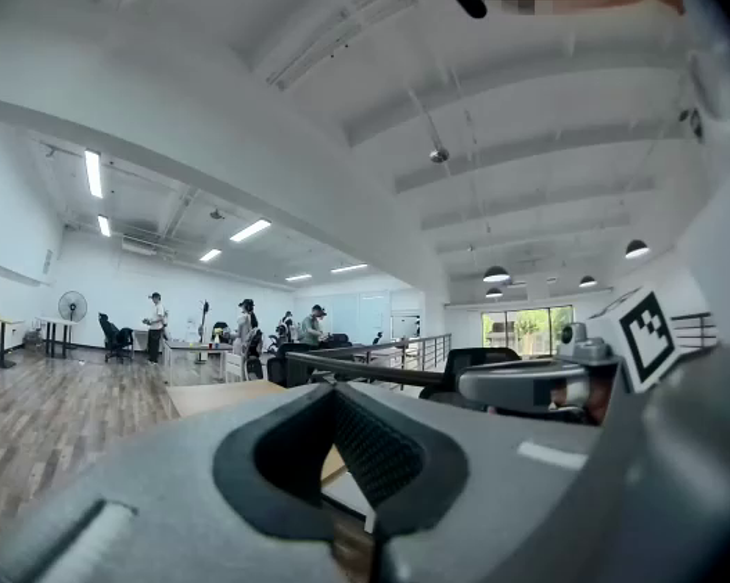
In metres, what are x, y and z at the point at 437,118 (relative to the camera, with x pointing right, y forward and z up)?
(1.017, 2.221, 2.236)

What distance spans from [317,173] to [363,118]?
3.540 feet

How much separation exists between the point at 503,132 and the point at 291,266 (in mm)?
5955

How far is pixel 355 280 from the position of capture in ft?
20.62

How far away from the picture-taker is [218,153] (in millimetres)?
1048

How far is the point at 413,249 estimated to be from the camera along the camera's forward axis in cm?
445.3

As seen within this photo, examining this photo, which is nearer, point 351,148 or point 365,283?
point 351,148

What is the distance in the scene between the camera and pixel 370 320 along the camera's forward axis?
6012 millimetres

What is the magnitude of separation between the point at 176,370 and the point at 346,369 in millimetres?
4830

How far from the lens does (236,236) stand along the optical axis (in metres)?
3.41

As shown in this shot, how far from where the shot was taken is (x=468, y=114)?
5.557ft

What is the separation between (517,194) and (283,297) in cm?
671.5

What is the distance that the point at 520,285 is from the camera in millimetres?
5885

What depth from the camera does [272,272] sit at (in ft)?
19.23

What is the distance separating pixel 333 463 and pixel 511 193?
5.16m

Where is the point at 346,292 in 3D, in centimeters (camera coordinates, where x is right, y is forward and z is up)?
(-53.1, 618.4, -4.2)

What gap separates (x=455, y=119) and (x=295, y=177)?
91.23 inches

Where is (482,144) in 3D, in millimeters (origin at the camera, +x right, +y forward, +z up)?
(1928, 2712, 2263)

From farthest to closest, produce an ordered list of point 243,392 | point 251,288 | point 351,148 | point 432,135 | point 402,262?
point 251,288
point 402,262
point 351,148
point 432,135
point 243,392

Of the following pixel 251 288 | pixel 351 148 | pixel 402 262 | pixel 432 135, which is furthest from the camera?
pixel 251 288

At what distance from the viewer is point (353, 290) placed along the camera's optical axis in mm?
6239

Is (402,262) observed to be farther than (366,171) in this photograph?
Yes
